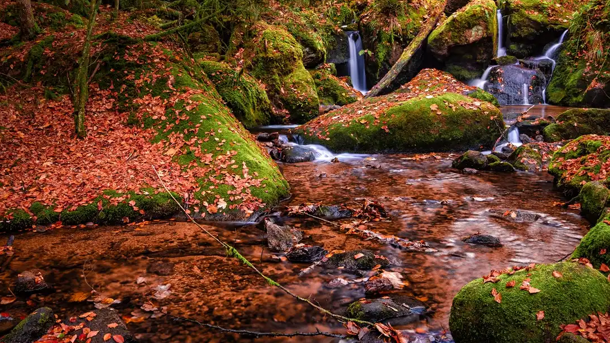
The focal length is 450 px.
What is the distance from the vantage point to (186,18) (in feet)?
47.9

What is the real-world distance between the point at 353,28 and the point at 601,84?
10014 millimetres

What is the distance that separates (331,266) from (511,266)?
252 centimetres

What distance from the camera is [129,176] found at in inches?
341

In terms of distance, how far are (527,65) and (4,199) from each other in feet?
59.9

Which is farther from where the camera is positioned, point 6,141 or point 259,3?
point 259,3

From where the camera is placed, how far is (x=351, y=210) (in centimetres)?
890

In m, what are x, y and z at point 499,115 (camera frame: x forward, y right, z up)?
(13.68, 5.66, 1.68)

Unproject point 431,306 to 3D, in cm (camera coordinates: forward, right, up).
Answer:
(580, 154, -165)

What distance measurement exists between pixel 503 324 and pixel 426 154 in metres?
9.13

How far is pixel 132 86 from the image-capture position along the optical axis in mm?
10799

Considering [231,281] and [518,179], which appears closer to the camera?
[231,281]

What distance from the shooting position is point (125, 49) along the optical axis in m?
11.3

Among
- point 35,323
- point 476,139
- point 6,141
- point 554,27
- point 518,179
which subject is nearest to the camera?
point 35,323

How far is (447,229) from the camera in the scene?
813 cm

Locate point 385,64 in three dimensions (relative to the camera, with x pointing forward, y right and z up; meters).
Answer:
(19.68, 3.40, 4.69)

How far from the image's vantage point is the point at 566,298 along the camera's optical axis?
449cm

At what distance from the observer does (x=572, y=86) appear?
16625mm

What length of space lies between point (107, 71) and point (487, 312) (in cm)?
1016

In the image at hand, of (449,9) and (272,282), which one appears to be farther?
(449,9)

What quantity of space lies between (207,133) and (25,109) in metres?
4.31

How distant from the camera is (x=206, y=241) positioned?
24.4ft

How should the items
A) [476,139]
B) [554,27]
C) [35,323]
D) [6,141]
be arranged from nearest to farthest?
1. [35,323]
2. [6,141]
3. [476,139]
4. [554,27]
